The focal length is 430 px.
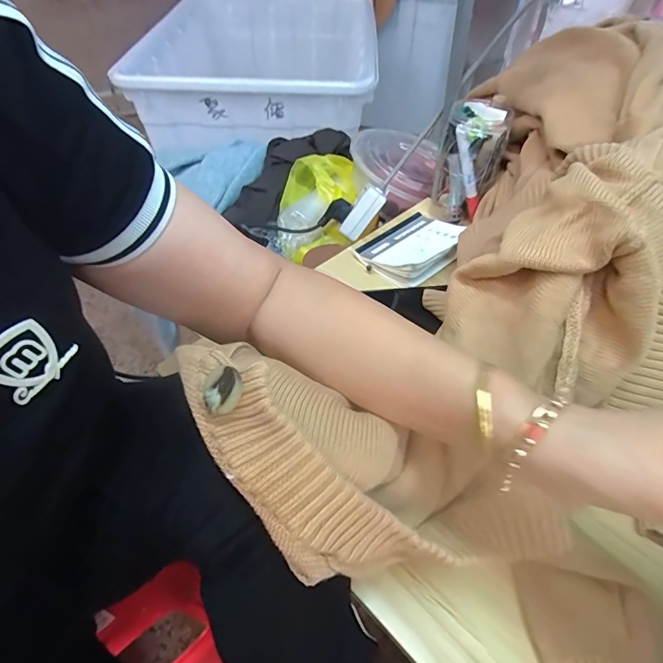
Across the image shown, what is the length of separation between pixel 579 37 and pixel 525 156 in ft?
0.57

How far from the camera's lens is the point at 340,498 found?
0.24m

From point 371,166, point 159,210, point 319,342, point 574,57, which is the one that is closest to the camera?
point 159,210

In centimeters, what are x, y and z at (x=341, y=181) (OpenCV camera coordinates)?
(1.8, -27.4, 79.4)

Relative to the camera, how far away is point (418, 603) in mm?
333

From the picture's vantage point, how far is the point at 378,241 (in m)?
0.61

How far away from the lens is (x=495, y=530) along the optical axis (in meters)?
0.32

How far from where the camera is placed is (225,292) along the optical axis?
299 mm

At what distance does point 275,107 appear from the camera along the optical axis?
3.905ft

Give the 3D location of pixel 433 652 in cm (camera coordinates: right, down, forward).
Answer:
(7.4, 23.2, 31.4)

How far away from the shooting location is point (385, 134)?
803mm

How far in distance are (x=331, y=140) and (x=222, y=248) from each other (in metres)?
0.74

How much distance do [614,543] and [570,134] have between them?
38.1 cm

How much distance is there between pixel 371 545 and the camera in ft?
0.88

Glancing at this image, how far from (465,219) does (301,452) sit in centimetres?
52.2

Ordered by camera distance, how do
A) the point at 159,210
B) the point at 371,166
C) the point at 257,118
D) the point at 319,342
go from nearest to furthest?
the point at 159,210, the point at 319,342, the point at 371,166, the point at 257,118

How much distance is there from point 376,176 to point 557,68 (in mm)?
288

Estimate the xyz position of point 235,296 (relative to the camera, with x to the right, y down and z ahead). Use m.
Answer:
(-0.067, -0.024, 0.303)

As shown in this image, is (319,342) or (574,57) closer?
(319,342)

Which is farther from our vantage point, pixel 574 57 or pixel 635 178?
pixel 574 57

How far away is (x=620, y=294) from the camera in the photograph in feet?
1.02

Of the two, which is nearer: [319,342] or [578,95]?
[319,342]

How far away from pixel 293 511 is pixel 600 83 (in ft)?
1.77
